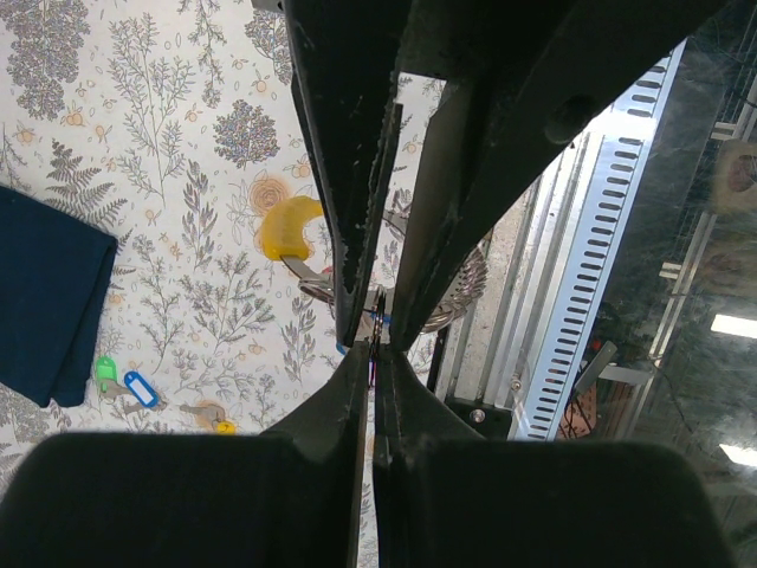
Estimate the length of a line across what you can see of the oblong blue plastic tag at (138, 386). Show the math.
Actual size ≈ 4.8 cm
Edge pixels: (126, 373), (155, 405)
Size in pixels = √((155 - 126)² + (405 - 373)²) = 43 px
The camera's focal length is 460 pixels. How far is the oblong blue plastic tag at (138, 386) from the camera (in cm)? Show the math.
Depth = focal length × actual size / size in pixels = 460 × 4.8 / 43 = 51.3 cm
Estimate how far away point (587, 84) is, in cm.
7.2
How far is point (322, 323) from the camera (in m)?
0.47
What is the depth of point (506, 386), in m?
0.46
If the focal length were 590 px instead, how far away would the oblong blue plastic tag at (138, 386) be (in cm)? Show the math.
Depth = focal length × actual size / size in pixels = 590 × 4.8 / 43 = 65.9 cm
